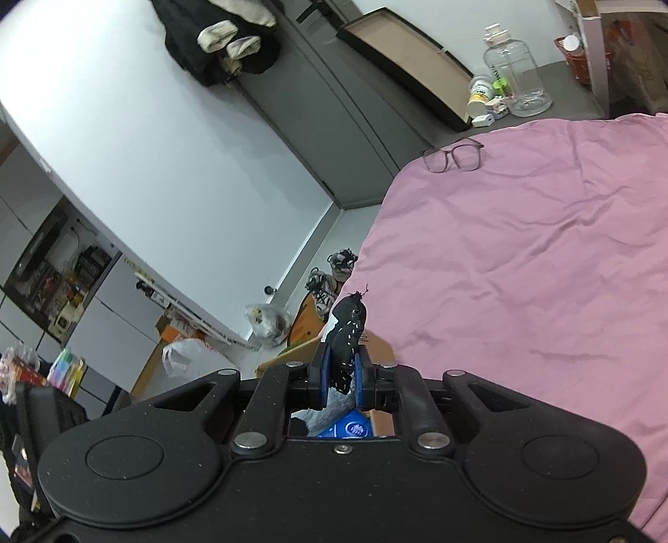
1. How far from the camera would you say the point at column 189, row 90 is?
The camera is 112.2 cm from the point at column 189, row 90.
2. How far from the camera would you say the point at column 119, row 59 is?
The camera is 84.1 cm from the point at column 119, row 59.
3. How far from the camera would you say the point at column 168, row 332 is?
The camera is 160.0 cm from the point at column 168, row 332.
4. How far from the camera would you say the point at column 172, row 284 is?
The camera is 114.4 cm from the point at column 172, row 284.
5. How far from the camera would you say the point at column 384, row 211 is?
The camera is 59.1 cm from the point at column 384, row 211.
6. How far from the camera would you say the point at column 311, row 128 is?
The camera is 137.3 cm from the point at column 311, row 128.
